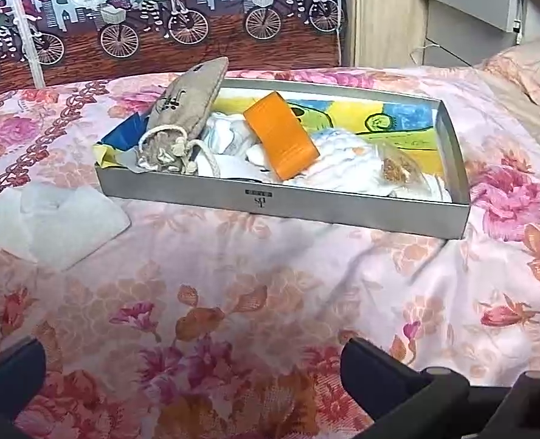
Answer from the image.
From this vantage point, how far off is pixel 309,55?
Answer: Roughly 112.8 centimeters.
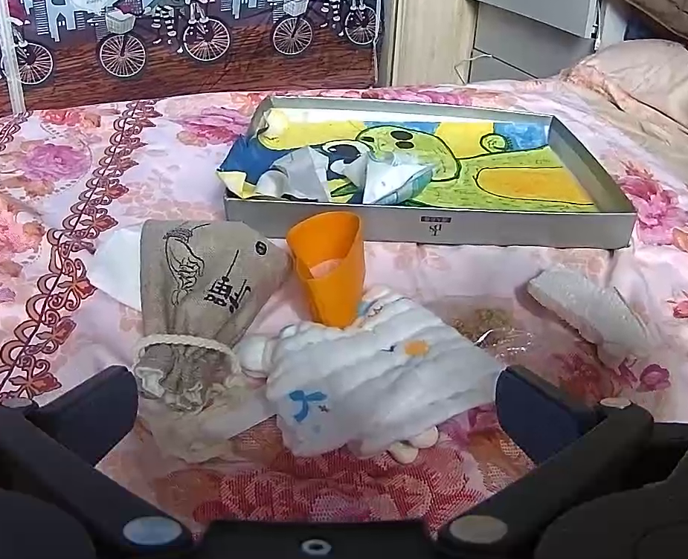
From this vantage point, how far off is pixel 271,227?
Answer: Roughly 44.7 centimeters.
